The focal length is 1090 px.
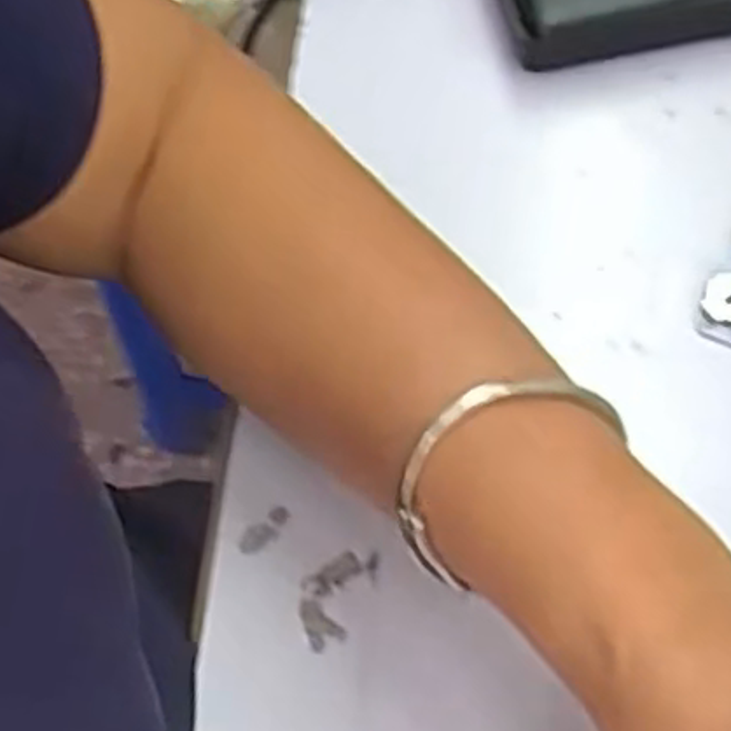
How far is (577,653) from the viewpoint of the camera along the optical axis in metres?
0.223

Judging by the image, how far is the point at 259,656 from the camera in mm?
315

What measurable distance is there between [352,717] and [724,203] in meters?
0.209

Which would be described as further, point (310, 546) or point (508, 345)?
point (310, 546)

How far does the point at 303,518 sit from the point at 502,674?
0.250ft

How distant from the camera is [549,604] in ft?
0.745

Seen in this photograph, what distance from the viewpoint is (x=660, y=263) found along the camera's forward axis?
36.3 cm

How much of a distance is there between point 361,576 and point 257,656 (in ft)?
0.124

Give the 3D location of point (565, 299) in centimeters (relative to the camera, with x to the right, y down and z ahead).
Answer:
(6.8, -2.2, 36.4)

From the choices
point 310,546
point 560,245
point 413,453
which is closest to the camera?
point 413,453

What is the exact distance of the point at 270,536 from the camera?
33.2cm

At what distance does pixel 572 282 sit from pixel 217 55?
143mm

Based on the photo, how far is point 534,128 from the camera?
400mm

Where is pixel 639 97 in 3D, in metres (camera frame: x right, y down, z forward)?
(0.102, -0.099, 0.398)

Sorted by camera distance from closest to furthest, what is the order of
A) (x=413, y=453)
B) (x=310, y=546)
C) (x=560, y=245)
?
(x=413, y=453) < (x=310, y=546) < (x=560, y=245)

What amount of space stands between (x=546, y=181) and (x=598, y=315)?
0.194 feet

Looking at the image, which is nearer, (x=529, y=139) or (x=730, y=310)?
(x=730, y=310)

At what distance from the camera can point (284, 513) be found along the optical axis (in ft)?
1.097

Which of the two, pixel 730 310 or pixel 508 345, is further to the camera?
pixel 730 310

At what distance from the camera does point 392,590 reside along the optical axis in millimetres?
322

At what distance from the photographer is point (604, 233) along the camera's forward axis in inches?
14.62

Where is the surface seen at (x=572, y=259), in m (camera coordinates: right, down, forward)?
(0.072, -0.036, 0.371)

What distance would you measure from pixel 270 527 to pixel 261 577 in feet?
0.052
